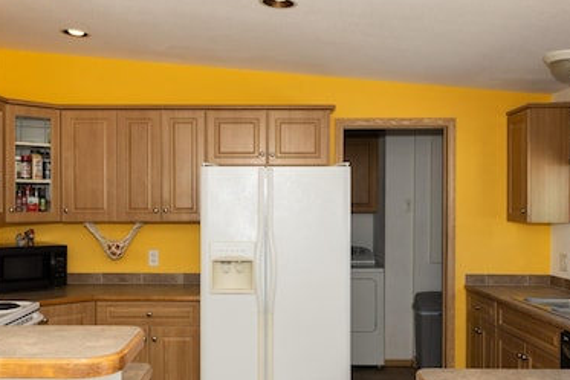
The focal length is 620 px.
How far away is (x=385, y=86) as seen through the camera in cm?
452

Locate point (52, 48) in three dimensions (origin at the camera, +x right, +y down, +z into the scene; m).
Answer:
(-1.58, -0.97, 4.15)

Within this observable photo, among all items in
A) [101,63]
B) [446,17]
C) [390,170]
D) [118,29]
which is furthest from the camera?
[390,170]

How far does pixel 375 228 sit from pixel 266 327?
261cm

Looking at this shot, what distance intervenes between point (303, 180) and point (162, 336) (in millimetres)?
1339

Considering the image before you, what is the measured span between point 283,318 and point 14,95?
2458 millimetres

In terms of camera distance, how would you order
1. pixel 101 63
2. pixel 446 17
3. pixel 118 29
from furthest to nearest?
pixel 101 63 > pixel 118 29 > pixel 446 17

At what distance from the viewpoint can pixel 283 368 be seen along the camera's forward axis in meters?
3.64

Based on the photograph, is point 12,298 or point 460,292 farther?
point 460,292

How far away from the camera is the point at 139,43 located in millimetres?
3868

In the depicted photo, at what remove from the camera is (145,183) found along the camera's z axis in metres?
4.09

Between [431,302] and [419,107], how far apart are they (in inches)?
72.4

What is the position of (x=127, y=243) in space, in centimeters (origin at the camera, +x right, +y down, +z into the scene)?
(-113, 38, 433)

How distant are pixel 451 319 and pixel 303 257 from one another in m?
1.48

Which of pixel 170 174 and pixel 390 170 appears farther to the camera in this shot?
pixel 390 170

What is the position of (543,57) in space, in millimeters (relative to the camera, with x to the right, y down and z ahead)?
(1436, -739, 3559)

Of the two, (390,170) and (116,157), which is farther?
(390,170)

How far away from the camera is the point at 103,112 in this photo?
4.08m

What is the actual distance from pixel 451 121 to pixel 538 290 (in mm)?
1319

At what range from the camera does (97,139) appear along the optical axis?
4067mm

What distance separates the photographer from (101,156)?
407cm

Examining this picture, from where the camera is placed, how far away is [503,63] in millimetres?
3768

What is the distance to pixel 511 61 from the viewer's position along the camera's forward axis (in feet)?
12.2
